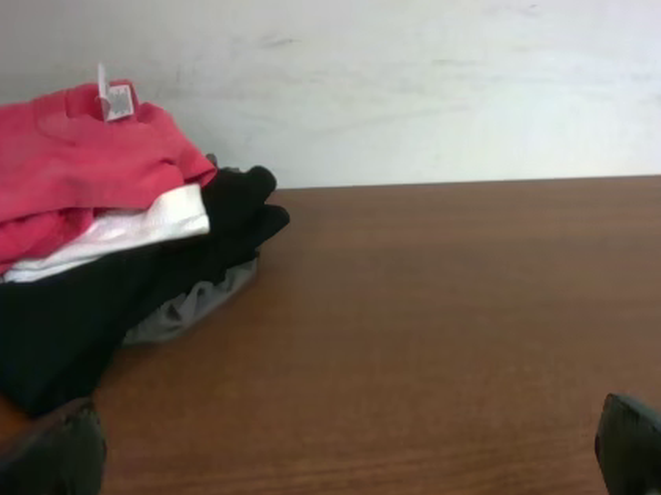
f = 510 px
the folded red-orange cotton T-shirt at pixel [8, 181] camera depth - 0.352 m
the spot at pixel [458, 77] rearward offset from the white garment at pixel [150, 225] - 0.211 m
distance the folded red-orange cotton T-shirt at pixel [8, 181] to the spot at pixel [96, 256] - 0.076 m
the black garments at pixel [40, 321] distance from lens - 0.333 m
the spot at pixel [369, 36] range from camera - 0.550 m
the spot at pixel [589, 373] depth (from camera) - 0.341 m
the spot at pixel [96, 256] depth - 0.360 m
